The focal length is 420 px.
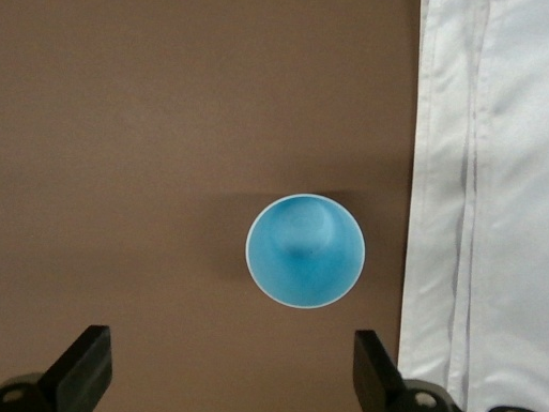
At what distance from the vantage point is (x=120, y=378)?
379mm

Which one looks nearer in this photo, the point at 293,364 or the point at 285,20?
the point at 285,20

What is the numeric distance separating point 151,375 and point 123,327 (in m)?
0.050

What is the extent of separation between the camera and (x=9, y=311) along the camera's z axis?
376 millimetres

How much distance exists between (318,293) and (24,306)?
275mm

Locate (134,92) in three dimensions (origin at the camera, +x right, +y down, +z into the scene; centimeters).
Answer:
(-12.0, -9.7, 34.6)

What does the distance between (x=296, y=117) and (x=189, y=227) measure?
0.131 meters

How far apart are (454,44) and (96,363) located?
329 millimetres

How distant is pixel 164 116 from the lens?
347 millimetres

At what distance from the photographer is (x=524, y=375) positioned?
1.173 feet

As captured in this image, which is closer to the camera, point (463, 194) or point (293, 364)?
point (463, 194)

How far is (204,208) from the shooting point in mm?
356

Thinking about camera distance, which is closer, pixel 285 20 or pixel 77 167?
pixel 285 20

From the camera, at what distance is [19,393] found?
10.4cm

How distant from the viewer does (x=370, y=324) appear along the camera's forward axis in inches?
14.26

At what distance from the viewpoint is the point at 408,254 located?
0.351 meters

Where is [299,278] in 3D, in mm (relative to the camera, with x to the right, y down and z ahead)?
(19, 56, 323)

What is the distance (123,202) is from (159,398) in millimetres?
182

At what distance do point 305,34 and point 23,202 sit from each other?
0.288 metres

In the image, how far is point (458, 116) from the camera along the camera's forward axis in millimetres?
335

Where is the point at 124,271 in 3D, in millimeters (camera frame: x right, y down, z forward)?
(-134, 58, 366)
